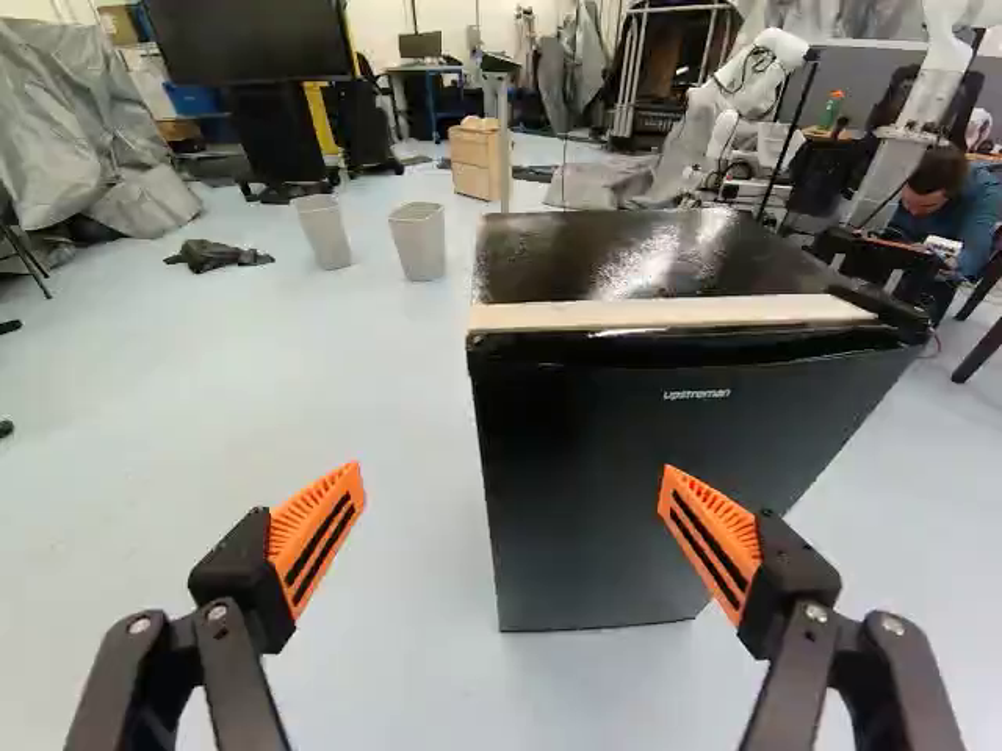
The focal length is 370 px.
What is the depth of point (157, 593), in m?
0.922
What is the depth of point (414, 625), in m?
0.879
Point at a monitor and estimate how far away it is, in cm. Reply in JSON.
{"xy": [216, 43], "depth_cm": 276.4}
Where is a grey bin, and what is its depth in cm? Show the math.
Location: (415, 222)
Endpoints: (415, 202), (418, 280)
Span in pixels = √((418 − 415)² + (280 − 202)²) = 78 px
Real span ≈ 44.5 cm
Distance = focal length × real span / span in pixels = 370 × 44.5 / 78 = 211.1 cm
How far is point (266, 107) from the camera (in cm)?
329.3
